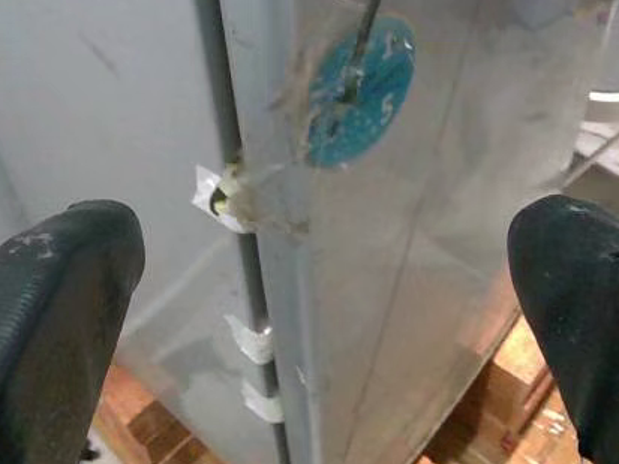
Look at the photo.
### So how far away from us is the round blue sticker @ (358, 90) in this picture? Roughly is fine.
About 26cm.

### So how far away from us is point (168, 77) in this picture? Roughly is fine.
About 27cm.

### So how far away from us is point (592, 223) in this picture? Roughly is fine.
About 9cm.

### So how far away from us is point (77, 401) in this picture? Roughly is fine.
About 8cm.

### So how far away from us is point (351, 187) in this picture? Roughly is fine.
About 29cm.

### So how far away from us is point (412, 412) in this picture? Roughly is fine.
About 58cm.

